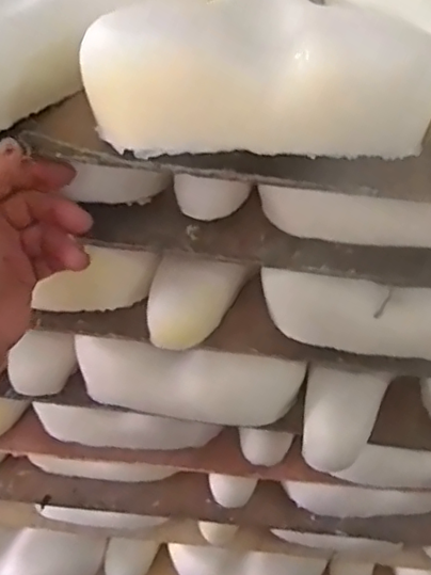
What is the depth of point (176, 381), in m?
0.475
